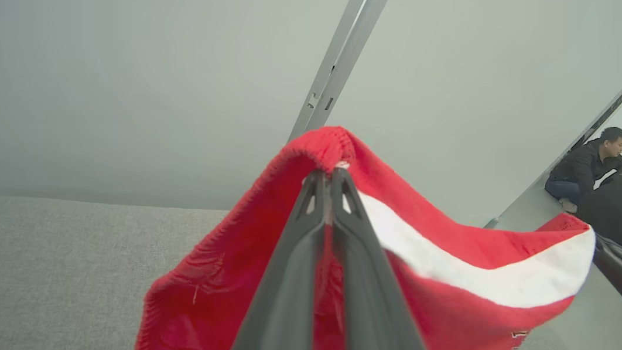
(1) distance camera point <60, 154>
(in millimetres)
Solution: Somewhere near 573 millimetres.
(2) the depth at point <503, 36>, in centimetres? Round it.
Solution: About 71 centimetres from the camera.
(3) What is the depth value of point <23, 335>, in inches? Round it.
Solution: It's 9 inches away.
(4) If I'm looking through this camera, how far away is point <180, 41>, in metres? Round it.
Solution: Close to 0.51 metres.
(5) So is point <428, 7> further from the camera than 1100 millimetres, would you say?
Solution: no
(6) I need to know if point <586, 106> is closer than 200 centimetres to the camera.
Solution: yes
